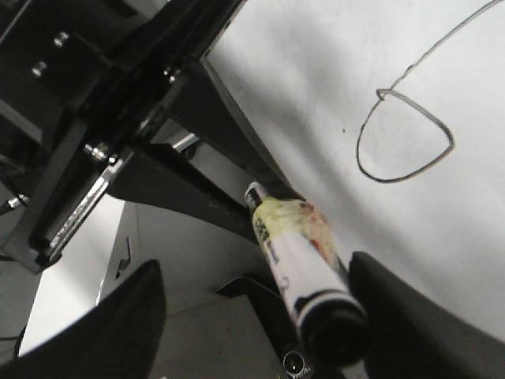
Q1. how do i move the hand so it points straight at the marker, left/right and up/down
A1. Correction is 1.1 cm right and 1.4 cm up.

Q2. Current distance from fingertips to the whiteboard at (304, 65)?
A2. roughly 20.3 cm

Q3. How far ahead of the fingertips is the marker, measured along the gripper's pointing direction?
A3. 0.8 cm ahead.

